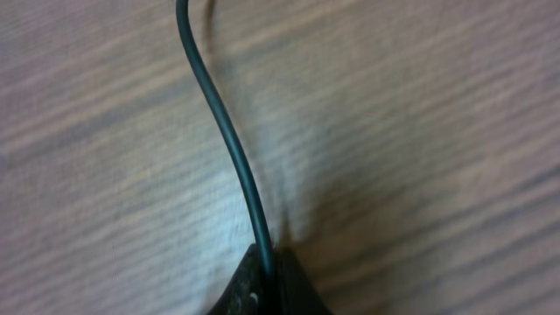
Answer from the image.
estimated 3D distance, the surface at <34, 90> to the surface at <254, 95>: 9.7 cm.
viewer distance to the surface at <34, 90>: 12.2 cm.
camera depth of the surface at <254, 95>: 11.5 cm.
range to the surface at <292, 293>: 6.3 cm.
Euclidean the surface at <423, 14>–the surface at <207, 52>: 9.2 cm.
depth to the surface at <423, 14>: 11.7 cm.
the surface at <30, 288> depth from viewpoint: 10.6 cm.
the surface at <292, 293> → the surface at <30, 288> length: 10.7 cm.
